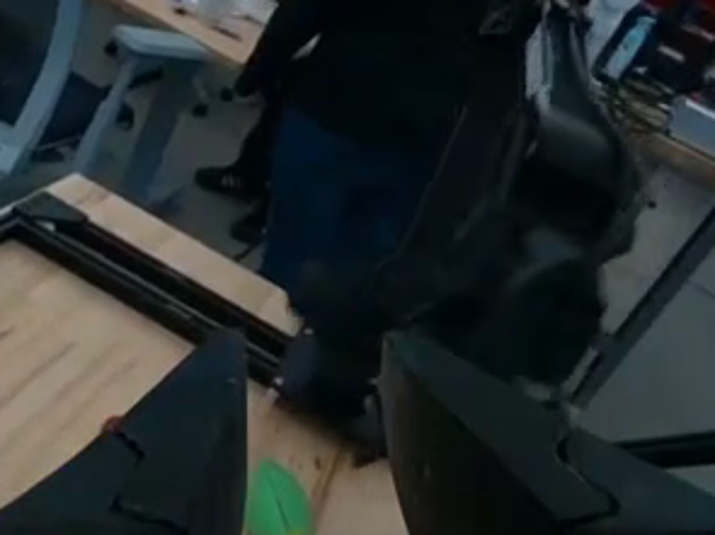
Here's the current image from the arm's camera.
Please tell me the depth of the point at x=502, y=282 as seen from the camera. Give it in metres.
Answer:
Maybe 0.458 m.
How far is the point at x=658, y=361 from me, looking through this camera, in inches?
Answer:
Somewhere near 134.6 in.
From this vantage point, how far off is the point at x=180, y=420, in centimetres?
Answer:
Looks like 7.6 cm.
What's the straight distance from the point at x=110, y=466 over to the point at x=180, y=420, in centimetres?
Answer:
Estimated: 1.1 cm.
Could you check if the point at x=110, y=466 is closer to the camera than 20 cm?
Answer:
yep
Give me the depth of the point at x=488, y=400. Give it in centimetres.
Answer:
8.5 cm from the camera.
